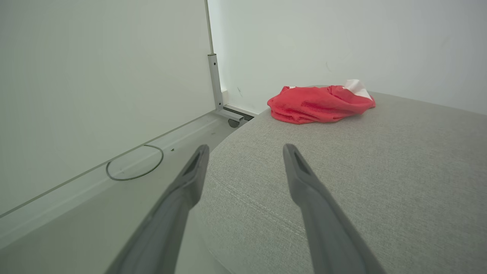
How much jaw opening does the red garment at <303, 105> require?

6.4 centimetres

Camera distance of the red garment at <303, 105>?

34.9 centimetres

